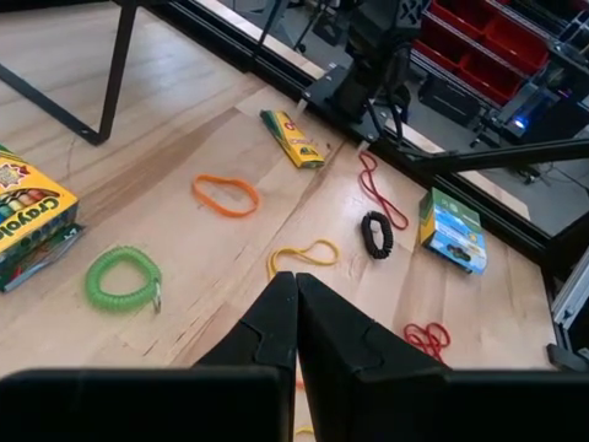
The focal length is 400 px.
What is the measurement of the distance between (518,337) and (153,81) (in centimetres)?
50.0

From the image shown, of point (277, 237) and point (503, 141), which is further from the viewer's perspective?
point (503, 141)

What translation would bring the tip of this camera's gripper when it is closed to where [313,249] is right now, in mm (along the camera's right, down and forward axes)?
(17, 8, 275)

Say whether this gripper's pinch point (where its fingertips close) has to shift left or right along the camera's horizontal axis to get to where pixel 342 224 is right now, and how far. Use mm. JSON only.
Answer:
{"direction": "right", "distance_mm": 51}

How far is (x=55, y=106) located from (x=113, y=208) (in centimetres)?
13.2

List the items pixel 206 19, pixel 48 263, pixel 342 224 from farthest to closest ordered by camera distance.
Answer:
pixel 206 19 > pixel 342 224 > pixel 48 263

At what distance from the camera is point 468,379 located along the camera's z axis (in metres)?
0.036

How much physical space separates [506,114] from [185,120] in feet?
12.725

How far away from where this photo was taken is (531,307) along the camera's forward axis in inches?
19.88

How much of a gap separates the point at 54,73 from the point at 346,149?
36.5cm

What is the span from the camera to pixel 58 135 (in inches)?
12.89

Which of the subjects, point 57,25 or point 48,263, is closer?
point 48,263

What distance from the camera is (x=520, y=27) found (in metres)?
3.436

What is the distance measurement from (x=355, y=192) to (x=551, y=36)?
3.796 m

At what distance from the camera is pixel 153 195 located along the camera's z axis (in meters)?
0.334

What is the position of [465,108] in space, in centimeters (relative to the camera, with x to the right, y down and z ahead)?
(150.9, -99.6, 366.8)

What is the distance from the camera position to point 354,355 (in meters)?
0.063

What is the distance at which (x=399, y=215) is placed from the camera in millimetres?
505

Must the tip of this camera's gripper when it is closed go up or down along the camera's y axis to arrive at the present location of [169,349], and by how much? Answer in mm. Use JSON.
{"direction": "down", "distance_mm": 63}

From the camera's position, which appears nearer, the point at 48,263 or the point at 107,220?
the point at 48,263

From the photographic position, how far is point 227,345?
65 mm

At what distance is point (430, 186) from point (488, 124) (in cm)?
354.9

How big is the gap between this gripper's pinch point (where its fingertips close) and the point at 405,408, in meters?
0.068

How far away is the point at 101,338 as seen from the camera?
234 mm

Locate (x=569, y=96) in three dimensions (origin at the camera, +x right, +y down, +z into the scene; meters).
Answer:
(2.180, -0.990, 3.348)

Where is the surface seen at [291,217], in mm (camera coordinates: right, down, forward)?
(-4, -3, 402)

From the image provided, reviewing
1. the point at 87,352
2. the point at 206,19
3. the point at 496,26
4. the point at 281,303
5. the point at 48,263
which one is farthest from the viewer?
the point at 496,26
